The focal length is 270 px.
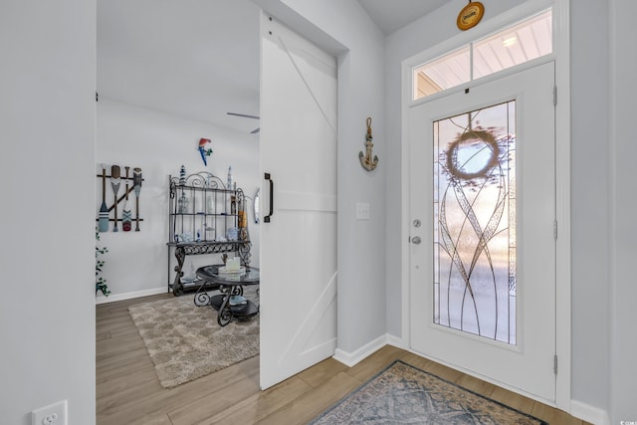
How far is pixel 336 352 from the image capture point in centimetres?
212

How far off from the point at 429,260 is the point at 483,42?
5.30ft

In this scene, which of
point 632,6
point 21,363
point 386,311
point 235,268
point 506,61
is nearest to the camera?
point 21,363

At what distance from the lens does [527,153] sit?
168 cm

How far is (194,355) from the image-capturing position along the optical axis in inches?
84.4

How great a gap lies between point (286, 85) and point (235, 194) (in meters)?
3.26

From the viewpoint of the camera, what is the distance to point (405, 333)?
7.40 ft

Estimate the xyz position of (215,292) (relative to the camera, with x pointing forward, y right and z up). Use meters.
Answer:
(4.05, -1.54, -1.19)

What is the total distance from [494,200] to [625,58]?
89cm

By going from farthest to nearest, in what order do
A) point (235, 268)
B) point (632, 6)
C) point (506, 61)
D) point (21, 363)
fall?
point (235, 268) → point (506, 61) → point (632, 6) → point (21, 363)

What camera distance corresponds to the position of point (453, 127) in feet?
6.63

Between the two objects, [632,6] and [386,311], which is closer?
[632,6]

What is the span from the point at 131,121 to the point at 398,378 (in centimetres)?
448

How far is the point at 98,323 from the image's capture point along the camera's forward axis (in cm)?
283

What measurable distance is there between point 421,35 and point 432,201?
1.36 metres

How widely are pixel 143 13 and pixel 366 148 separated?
208 cm

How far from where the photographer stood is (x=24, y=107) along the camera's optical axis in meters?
0.90

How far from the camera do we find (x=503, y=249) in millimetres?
1781

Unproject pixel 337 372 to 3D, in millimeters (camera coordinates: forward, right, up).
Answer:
(1923, 138, -1141)

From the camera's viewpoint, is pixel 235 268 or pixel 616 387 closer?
pixel 616 387

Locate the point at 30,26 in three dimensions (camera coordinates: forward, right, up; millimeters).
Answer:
(913, -974, 629)

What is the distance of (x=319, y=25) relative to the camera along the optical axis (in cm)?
184

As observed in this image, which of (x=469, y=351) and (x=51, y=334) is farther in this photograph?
(x=469, y=351)
